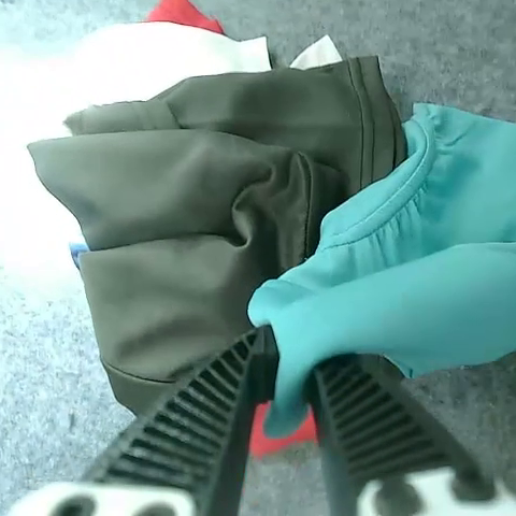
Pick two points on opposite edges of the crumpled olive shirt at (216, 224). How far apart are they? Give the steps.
Real size ≈ 17.3 cm
Endpoints: (81, 272), (392, 164)
Size in pixels = sqrt((392 - 81)^2 + (272 - 164)^2) = 329 px
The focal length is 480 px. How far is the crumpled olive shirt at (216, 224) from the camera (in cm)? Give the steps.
Depth = focal length * real size / size in pixels = 480 * 17.3 / 329 = 25.2 cm
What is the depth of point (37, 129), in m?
0.38
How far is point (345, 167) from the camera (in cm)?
27.0
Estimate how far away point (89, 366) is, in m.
0.32
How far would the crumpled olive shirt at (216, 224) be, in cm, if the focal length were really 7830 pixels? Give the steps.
Depth = focal length * real size / size in pixels = 7830 * 17.3 / 329 = 411.7 cm
